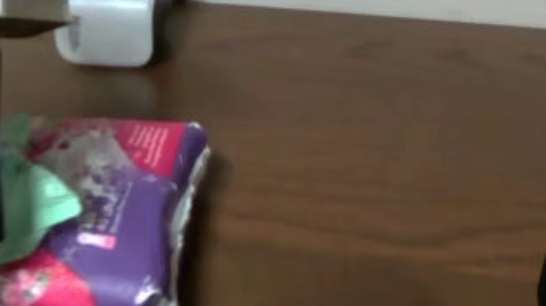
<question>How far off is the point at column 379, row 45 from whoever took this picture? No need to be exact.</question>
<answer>531 millimetres.</answer>
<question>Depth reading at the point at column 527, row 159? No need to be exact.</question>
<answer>396 millimetres.</answer>
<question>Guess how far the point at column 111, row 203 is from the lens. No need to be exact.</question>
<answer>267 millimetres.</answer>
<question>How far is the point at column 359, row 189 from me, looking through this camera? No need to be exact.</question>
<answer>369 millimetres.</answer>
